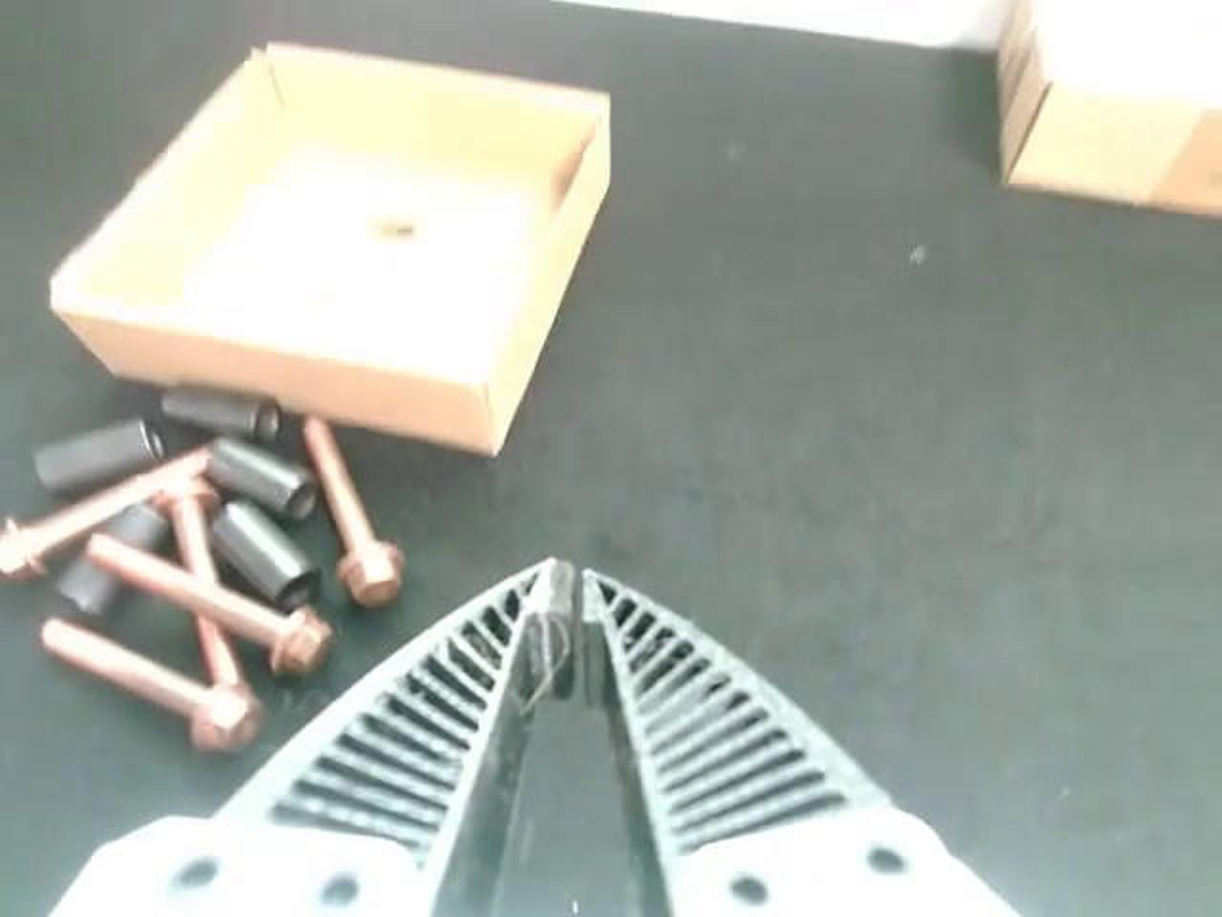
the box - width	0.165 m.
